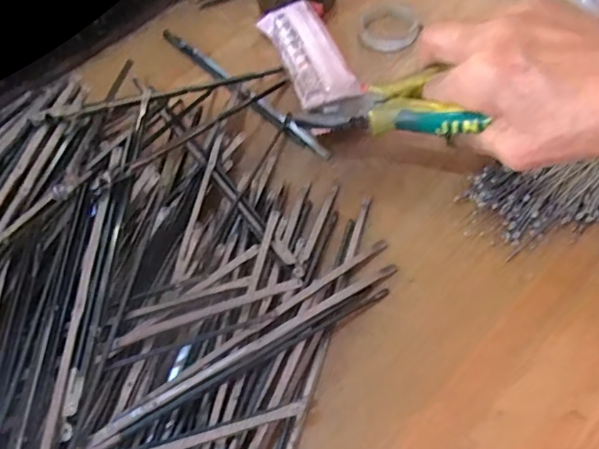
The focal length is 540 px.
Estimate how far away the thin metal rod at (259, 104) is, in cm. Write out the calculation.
Edges: (163, 33), (329, 157)
True size ≈ 15.2 cm
Size in the image = √((329 - 163)² + (157 - 33)²) = 207 px
Distance from the camera = focal length × true size / size in the image = 540 × 15.2 / 207 = 39.7 cm
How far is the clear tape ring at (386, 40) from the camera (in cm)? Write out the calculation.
Edges: (360, 28), (421, 28)
True size ≈ 4.7 cm
Size in the image = 421 - 360 = 61 px
Distance from the camera = focal length × true size / size in the image = 540 × 4.7 / 61 = 41.6 cm
